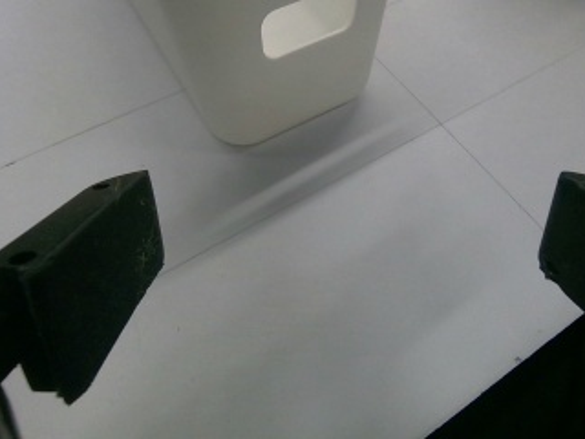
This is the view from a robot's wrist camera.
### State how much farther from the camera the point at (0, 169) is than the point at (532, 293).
4.5 cm.

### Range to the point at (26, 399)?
15.0 cm.

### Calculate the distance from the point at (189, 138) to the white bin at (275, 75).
6.4 cm.

